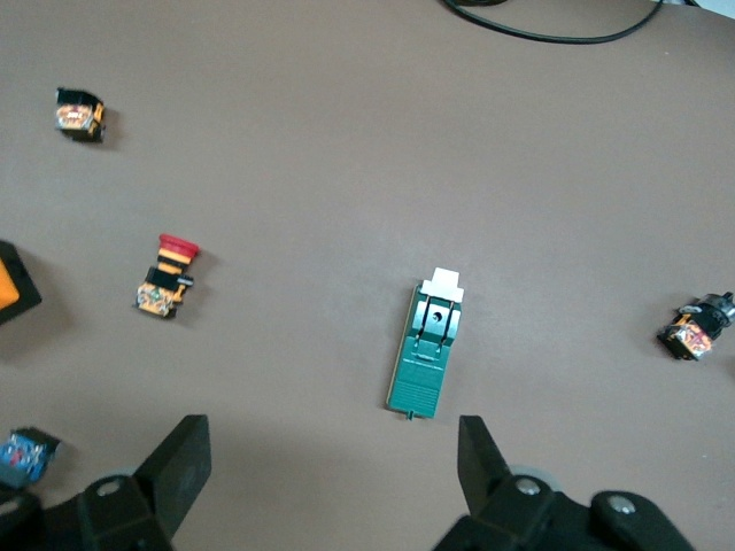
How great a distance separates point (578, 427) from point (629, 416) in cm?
5.4

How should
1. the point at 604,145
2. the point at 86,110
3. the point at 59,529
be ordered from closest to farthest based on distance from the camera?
the point at 59,529
the point at 86,110
the point at 604,145

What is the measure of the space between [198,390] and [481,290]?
294 millimetres

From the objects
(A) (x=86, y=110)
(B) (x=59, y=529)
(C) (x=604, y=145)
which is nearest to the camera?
(B) (x=59, y=529)

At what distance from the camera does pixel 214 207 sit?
17.74 inches

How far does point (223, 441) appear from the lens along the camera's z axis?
41.8cm

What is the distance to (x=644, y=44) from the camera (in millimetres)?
500

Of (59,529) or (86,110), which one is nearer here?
(59,529)

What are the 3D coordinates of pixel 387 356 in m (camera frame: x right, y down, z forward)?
(0.016, 0.074, 0.437)

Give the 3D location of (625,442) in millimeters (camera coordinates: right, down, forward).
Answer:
(250, 158, 434)

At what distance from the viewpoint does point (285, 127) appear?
0.467 meters

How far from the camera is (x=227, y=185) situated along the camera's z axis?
1.493 feet

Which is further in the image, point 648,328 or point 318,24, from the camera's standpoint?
point 318,24

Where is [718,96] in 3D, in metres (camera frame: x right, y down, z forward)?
(0.389, -0.206, 0.495)

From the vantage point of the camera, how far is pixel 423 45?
48.7cm

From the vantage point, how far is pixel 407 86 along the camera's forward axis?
47.9 cm

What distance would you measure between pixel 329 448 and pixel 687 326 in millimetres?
364

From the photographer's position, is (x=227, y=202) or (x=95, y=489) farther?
(x=227, y=202)

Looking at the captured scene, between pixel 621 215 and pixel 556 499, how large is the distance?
17.53 inches

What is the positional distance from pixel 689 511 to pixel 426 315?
1.055 feet

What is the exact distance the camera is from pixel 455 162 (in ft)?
1.541

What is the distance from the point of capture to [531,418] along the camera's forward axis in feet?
1.423

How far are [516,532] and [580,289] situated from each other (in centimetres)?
41.4
